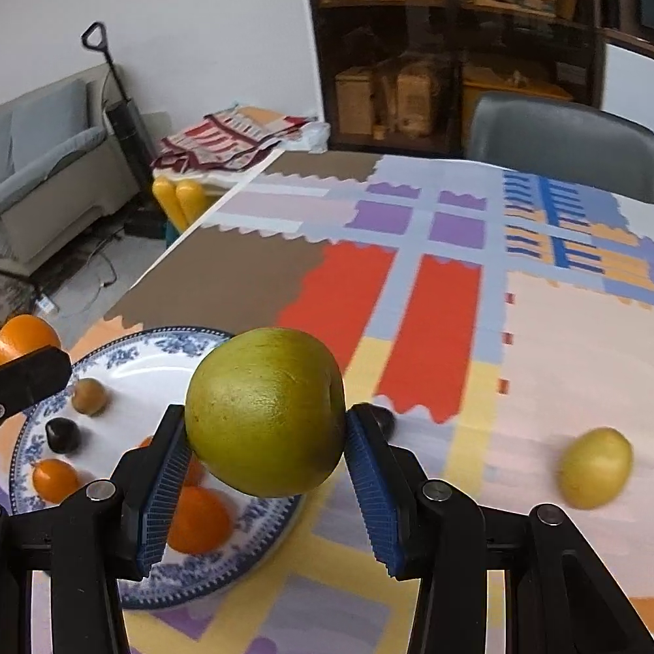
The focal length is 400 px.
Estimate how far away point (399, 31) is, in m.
1.00
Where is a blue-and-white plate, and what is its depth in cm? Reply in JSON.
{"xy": [143, 370], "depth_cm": 30.5}
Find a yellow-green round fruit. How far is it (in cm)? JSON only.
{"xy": [267, 397], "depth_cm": 9.6}
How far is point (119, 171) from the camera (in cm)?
195.0
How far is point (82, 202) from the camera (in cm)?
179.6
